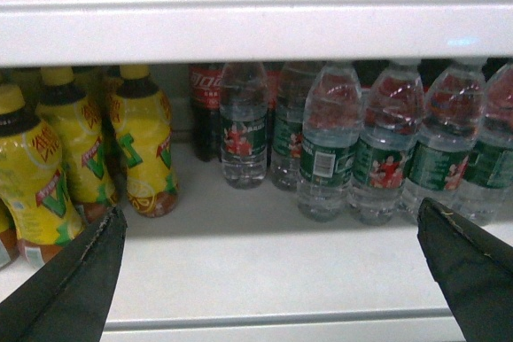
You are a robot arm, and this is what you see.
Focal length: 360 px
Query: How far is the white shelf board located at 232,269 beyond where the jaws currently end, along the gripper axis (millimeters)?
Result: 190 millimeters.
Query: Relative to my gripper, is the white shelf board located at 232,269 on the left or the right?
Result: Left.
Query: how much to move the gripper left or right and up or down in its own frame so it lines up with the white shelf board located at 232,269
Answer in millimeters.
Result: Left 13 millimeters, down 248 millimeters.
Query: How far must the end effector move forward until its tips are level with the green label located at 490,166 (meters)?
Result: 0.250 meters.
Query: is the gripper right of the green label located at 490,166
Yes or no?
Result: No.
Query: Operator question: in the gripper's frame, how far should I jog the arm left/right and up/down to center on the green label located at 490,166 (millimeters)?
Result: Right 276 millimeters, down 152 millimeters.
